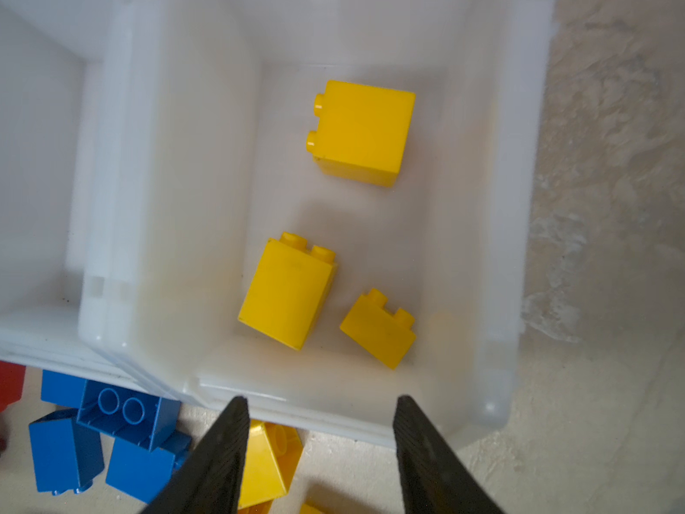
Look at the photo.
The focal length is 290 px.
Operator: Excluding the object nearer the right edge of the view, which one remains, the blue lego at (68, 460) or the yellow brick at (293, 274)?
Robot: The blue lego
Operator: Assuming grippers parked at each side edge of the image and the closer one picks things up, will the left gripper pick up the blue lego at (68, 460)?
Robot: Yes
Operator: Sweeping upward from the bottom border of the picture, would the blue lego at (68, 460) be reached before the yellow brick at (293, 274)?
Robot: Yes
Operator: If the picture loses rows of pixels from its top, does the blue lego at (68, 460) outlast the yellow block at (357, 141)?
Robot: Yes
